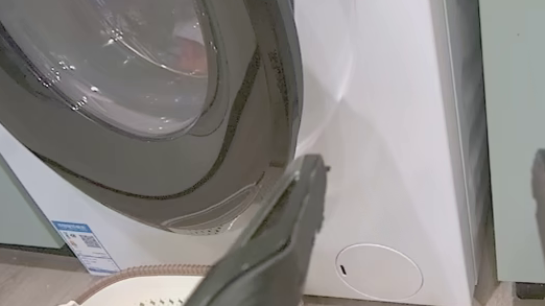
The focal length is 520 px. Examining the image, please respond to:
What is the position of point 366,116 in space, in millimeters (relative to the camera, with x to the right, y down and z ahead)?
(89, -33, 491)

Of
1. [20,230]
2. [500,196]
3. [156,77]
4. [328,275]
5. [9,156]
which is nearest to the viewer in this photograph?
[500,196]

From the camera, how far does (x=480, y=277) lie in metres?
0.669

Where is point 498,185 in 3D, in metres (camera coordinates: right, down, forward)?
(0.224, 0.038, 0.486)

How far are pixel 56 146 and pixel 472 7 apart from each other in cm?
49.1

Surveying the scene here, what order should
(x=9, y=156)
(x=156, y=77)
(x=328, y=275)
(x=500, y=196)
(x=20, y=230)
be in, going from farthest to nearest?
(x=20, y=230), (x=9, y=156), (x=328, y=275), (x=156, y=77), (x=500, y=196)

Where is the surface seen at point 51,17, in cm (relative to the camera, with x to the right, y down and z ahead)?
(-23.0, -14.7, 61.0)

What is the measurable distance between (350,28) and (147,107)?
26.0 cm

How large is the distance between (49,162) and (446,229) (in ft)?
1.522

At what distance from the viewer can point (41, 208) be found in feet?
2.768

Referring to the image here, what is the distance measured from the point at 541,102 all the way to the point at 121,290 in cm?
54.3

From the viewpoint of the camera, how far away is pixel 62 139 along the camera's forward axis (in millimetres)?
655

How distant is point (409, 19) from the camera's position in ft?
1.330

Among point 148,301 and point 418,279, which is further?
point 148,301

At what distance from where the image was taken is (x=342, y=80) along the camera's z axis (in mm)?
479

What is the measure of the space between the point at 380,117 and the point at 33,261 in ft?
2.641

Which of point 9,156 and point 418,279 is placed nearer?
point 418,279

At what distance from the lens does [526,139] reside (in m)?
0.438

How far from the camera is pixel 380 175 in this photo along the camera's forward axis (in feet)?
1.752

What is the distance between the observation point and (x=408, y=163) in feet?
1.664

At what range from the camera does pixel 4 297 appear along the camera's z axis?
101.3 cm

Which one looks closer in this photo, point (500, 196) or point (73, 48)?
point (500, 196)

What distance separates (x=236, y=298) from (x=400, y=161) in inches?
17.81
